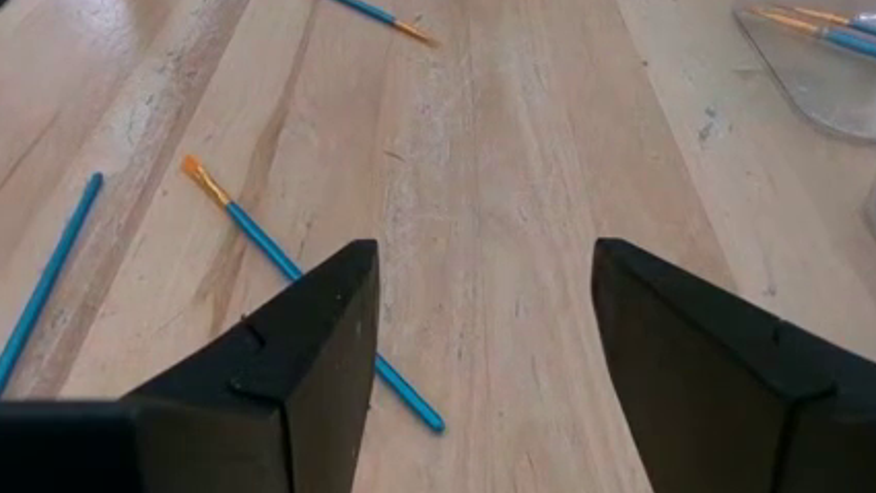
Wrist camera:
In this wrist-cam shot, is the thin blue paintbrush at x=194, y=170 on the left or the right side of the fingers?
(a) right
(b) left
b
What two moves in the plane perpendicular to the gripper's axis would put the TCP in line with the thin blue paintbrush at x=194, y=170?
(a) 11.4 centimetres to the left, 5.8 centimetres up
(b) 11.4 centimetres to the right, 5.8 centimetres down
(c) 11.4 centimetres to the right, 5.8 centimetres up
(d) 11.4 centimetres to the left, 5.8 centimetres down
d
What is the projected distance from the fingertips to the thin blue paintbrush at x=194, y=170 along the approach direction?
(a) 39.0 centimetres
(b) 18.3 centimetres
b
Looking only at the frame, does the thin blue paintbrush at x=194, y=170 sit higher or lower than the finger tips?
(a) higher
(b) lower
a
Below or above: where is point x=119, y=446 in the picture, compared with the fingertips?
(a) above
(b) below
b
